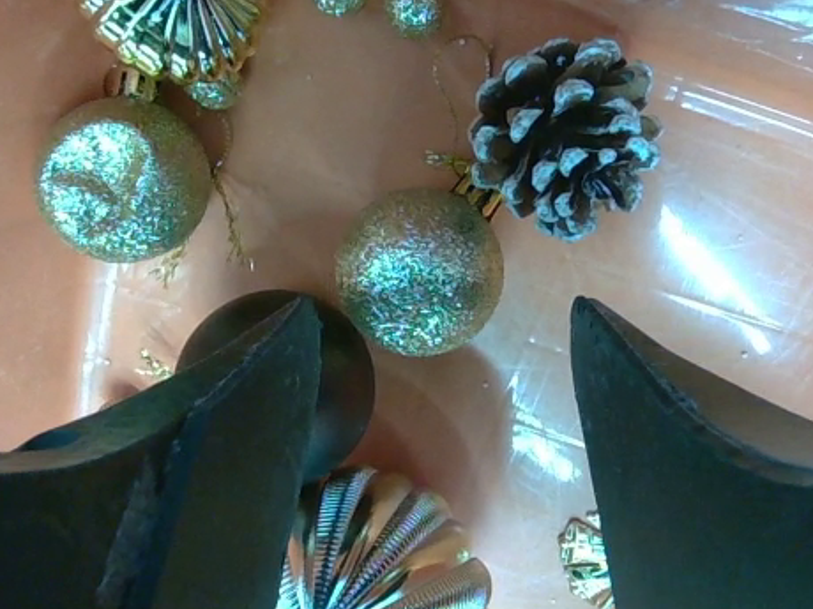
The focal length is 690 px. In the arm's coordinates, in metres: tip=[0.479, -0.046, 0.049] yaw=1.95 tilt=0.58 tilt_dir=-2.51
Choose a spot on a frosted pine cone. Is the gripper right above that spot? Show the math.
Frosted pine cone: at (562, 135)
Going straight down, the gripper lands at: (440, 320)
Gap right in the image ≈ 0.024 m
Gap up in the image ≈ 0.041 m
Image right, in the arm's axes = (cos(yaw), sin(yaw)) = (cos(1.95), sin(1.95)) = (-0.370, 0.929)
Image up, in the arm's axes = (-sin(yaw), cos(yaw)) = (-0.929, -0.370)
Move = gap right × image right + gap up × image up = 0.024 × (-0.370, 0.929) + 0.041 × (-0.929, -0.370) = (-0.047, 0.007) m
Target = tip + move = (0.479, -0.046) + (-0.047, 0.007) = (0.432, -0.039) m
Distance to move = √((-0.047)² + 0.007²) = 0.048 m
Lined up (within 0.02 m)? 0.048 ≥ 0.02, so no
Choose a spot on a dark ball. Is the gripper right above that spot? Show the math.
Dark ball: at (345, 368)
Going straight down, the gripper lands at: (440, 320)
Gap right in the image ≈ -0.022 m
Gap up in the image ≈ -0.012 m
Image right, in the arm's axes = (cos(yaw), sin(yaw)) = (cos(1.95), sin(1.95)) = (-0.370, 0.929)
Image up, in the arm's axes = (-sin(yaw), cos(yaw)) = (-0.929, -0.370)
Move = gap right × image right + gap up × image up = -0.022 × (-0.370, 0.929) + (-0.012) × (-0.929, -0.370) = (0.019, -0.016) m
Target = tip + move = (0.479, -0.046) + (0.019, -0.016) = (0.498, -0.062) m
Distance to move = √(0.019² + (-0.016)²) = 0.025 m
Lined up (within 0.02 m)? 0.025 ≥ 0.02, so no
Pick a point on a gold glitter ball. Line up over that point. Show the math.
Gold glitter ball: at (419, 272)
Going straight down, the gripper lands at: (440, 320)
Gap right in the image ≈ -0.003 m
Gap up in the image ≈ 0.015 m
Image right, in the arm's axes = (cos(yaw), sin(yaw)) = (cos(1.95), sin(1.95)) = (-0.370, 0.929)
Image up, in the arm's axes = (-sin(yaw), cos(yaw)) = (-0.929, -0.370)
Move = gap right × image right + gap up × image up = -0.003 × (-0.370, 0.929) + 0.015 × (-0.929, -0.370) = (-0.013, -0.008) m
Target = tip + move = (0.479, -0.046) + (-0.013, -0.008) = (0.466, -0.054) m
Distance to move = √((-0.013)² + (-0.008)²) = 0.015 m
Lined up to begin with (within 0.02 m)? 0.015 < 0.02, so yes
